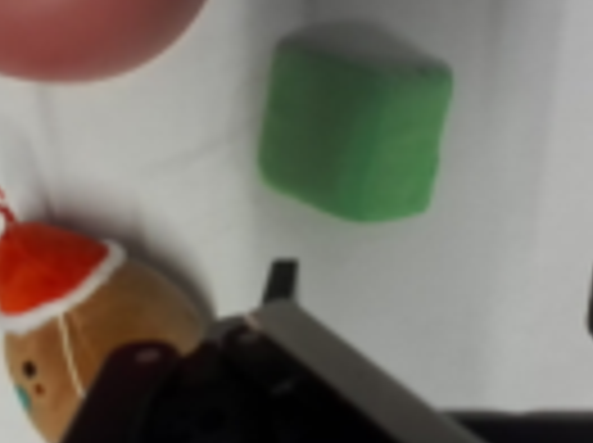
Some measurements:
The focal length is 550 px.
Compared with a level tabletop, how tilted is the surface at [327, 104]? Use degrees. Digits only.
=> 30
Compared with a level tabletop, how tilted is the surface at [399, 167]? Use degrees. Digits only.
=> 37
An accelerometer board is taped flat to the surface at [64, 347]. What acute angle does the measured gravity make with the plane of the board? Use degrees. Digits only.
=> 63
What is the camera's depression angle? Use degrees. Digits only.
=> 70
